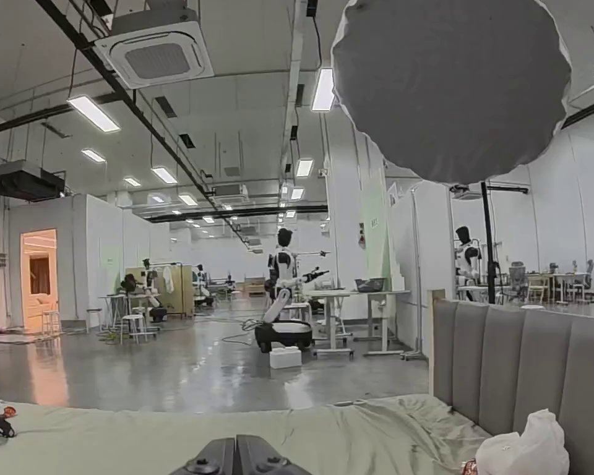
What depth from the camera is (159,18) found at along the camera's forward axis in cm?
283.4

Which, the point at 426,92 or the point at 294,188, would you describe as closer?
the point at 426,92

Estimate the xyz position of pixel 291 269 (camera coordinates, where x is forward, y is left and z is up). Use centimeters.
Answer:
(434.9, 6.2, -39.9)

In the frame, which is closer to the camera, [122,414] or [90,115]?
[122,414]

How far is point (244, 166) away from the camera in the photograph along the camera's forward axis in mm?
7994

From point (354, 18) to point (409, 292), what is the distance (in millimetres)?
3267

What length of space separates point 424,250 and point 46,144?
7.50m

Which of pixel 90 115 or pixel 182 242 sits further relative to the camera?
pixel 182 242

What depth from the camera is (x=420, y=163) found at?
1.29 m

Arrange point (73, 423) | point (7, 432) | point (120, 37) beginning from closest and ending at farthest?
point (7, 432), point (73, 423), point (120, 37)

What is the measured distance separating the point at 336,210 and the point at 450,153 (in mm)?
4954

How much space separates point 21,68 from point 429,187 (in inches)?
264.64

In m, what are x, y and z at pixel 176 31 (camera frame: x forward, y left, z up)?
(2.873, 1.051, 1.993)

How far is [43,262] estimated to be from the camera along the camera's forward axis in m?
6.04

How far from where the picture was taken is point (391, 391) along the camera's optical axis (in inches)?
100.01

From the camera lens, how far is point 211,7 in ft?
15.31

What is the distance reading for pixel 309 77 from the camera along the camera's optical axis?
6.41 metres

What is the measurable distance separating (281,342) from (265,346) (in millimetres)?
223

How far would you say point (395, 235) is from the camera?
14.123 feet

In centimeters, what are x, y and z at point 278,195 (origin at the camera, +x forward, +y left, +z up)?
(753.8, 37.8, 89.9)

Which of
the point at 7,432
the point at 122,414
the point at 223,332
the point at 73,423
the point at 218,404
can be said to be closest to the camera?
the point at 7,432

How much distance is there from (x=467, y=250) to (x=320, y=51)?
4.05 meters

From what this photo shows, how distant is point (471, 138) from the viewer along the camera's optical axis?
3.764ft
